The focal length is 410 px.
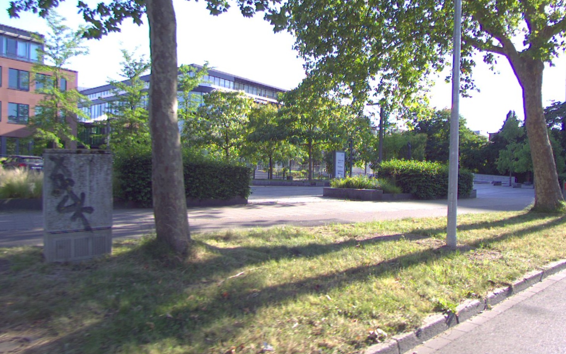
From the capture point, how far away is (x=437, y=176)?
63.1 ft

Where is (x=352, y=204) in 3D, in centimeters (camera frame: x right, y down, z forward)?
(240, 91, 1423)

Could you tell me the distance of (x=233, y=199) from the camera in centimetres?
1346

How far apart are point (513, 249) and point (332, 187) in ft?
37.4

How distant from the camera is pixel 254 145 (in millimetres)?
30324

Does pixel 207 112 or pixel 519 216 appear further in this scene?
pixel 207 112

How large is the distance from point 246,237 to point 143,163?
588cm

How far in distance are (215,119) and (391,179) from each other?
691 inches

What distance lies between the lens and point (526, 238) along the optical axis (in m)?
8.16

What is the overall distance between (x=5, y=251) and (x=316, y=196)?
1286 cm

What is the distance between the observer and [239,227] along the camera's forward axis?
8.19 m

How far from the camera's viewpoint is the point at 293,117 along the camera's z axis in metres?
29.9

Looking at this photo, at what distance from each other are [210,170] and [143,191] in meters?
2.21

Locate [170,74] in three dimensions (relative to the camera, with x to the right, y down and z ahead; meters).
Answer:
(-1.44, -1.26, 5.22)

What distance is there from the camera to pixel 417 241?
23.9ft

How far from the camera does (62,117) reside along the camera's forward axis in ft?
101

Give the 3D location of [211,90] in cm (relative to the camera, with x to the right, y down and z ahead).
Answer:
(-586, -679, 3317)

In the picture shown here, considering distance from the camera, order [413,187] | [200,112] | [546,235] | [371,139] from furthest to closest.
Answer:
[371,139] > [200,112] > [413,187] > [546,235]

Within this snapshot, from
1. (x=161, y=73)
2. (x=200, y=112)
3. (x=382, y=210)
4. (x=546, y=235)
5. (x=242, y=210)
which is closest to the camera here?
(x=161, y=73)

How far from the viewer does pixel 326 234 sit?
754cm

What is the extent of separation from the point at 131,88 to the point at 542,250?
31401mm

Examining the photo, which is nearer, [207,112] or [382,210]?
[382,210]

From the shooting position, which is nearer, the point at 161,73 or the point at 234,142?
the point at 161,73
